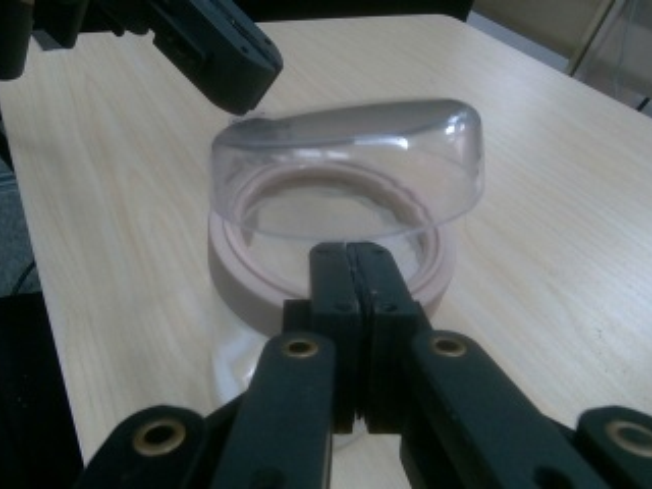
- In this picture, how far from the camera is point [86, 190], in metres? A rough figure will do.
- 0.27 m
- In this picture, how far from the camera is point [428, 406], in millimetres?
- 64 mm
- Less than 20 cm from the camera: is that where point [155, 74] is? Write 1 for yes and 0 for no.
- 0
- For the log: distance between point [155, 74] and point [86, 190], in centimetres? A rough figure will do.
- 17 cm
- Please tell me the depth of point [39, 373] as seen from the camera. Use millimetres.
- 303 mm
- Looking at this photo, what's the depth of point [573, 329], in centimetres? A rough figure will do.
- 25 cm
